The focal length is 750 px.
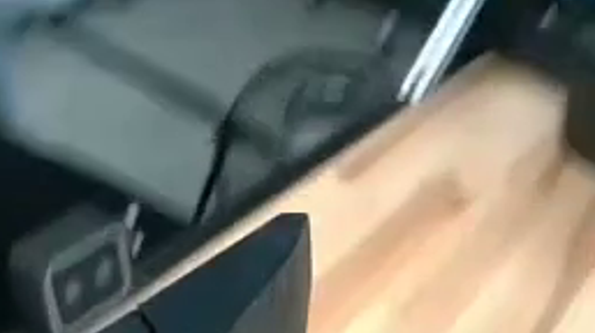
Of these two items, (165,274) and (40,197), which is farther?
(40,197)

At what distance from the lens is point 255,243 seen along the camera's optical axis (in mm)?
98

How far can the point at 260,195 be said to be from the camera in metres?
0.490

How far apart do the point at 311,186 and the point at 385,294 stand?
10.3cm

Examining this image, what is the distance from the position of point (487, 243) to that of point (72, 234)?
9.46 inches

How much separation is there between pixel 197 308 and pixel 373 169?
0.446 m

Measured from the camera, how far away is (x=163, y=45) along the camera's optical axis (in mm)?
2357

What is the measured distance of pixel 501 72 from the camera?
0.646m

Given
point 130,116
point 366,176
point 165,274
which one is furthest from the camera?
point 130,116

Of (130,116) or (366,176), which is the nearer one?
(366,176)

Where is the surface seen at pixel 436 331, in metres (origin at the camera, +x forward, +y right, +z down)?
(0.408, 0.076, 0.089)

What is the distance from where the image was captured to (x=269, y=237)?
0.329ft

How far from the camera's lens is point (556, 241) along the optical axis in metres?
0.472

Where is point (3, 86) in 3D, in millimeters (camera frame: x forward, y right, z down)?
(934, -334, -94)

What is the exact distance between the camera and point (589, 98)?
51.3 cm

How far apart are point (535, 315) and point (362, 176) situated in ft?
0.501

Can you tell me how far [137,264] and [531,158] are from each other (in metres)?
0.288

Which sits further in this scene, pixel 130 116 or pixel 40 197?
pixel 130 116

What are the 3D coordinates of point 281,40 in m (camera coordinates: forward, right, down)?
(2.432, -0.043, -0.402)

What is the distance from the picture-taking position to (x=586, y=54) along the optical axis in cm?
50.6

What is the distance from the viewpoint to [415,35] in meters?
0.685

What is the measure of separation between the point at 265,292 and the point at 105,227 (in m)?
0.309

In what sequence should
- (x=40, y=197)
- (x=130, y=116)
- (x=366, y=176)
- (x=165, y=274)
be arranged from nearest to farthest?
(x=165, y=274), (x=366, y=176), (x=40, y=197), (x=130, y=116)
